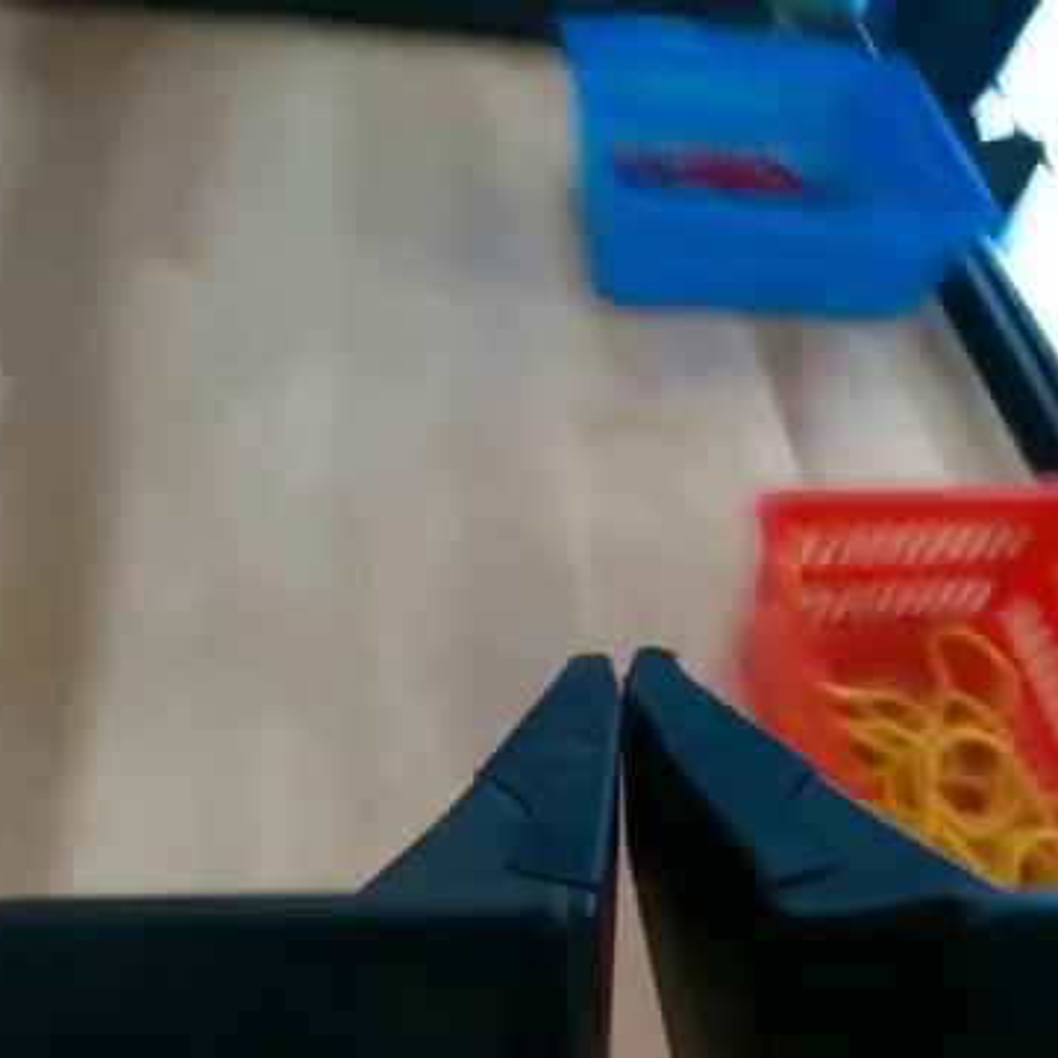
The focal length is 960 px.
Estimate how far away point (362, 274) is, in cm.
35.8
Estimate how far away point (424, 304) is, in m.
0.354
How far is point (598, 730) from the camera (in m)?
0.082
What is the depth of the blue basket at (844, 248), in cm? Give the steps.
Actual span ≈ 15.3 cm
Edge pixels: (579, 158), (978, 178)
Span in pixels = √((978 − 579)² + (178 − 158)²) = 400 px
Distance = focal length × actual span / span in pixels = 960 × 15.3 / 400 = 36.7 cm
